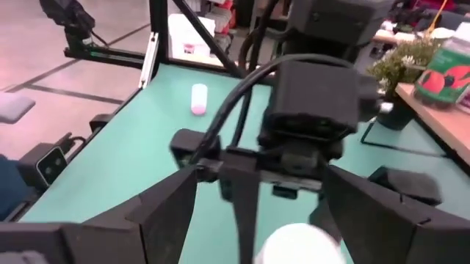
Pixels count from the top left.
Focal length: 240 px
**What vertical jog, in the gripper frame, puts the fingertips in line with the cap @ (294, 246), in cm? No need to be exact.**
down: 2 centimeters

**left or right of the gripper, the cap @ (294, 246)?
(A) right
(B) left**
A

